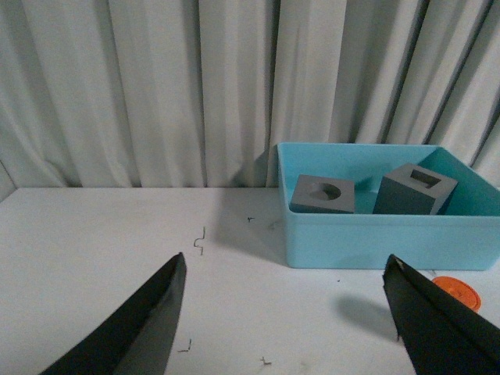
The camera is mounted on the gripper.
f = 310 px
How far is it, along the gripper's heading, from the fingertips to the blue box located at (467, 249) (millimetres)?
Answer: 253 millimetres.
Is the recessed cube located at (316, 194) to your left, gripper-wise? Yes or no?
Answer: No.
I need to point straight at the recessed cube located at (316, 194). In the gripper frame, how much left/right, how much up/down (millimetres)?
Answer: Right: 96 millimetres, then down: 178 millimetres.
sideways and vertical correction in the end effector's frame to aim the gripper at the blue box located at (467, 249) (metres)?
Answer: Right: 0.294 metres, then down: 0.214 metres.
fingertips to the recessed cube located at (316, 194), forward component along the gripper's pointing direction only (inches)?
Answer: 13.5 inches.
